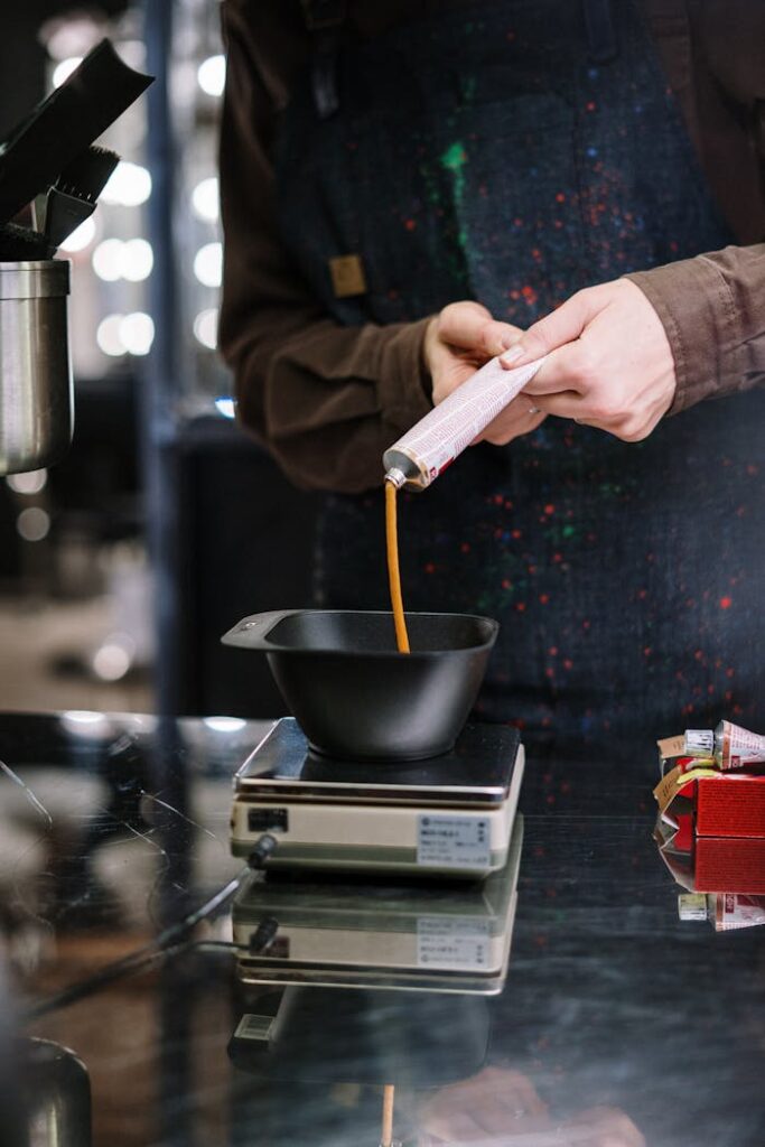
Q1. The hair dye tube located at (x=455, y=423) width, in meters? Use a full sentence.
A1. The real width of the hair dye tube located at (x=455, y=423) is roughly 0.029 m.

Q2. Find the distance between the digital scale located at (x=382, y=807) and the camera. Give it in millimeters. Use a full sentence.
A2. From the viewpoint of this photo, the digital scale located at (x=382, y=807) is 1181 mm away.

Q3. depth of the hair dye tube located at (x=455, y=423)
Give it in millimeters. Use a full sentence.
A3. The camera sees the hair dye tube located at (x=455, y=423) at a depth of 1265 mm.

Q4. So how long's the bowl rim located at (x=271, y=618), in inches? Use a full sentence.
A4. Judging from the image, the bowl rim located at (x=271, y=618) is about 6.2 in long.

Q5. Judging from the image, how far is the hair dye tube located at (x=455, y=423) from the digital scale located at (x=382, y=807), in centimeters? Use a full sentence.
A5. Taking depth into account, the hair dye tube located at (x=455, y=423) and the digital scale located at (x=382, y=807) are 23.6 cm apart.

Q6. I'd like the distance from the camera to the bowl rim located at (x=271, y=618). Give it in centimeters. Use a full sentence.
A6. The bowl rim located at (x=271, y=618) appears at a camera distance of 128.3 cm.

